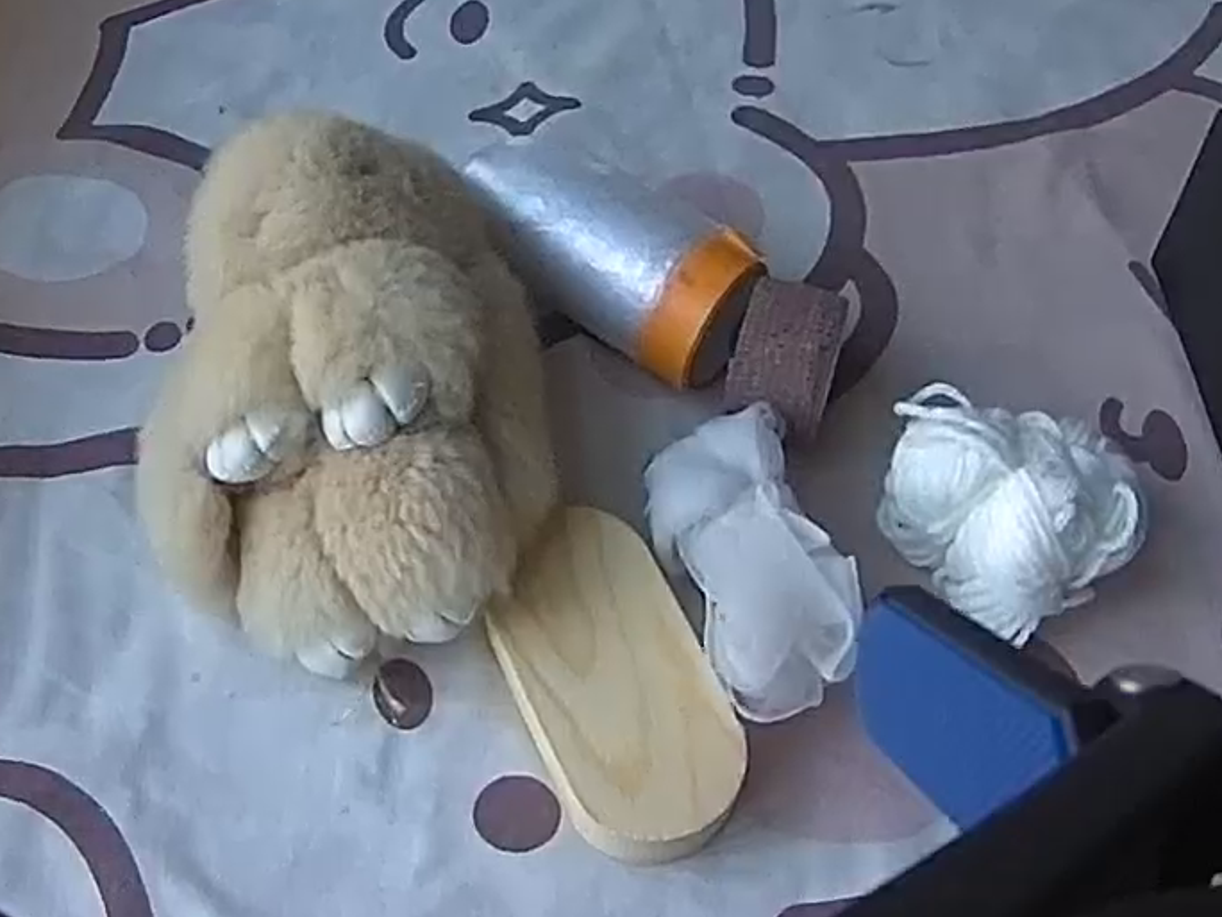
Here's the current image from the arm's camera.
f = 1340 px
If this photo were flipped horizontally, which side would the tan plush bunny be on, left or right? right
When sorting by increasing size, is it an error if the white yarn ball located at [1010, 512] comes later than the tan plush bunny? yes
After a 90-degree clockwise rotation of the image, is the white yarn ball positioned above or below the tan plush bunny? below
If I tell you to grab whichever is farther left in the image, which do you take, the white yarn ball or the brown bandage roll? the brown bandage roll
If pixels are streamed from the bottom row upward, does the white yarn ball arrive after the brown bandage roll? no
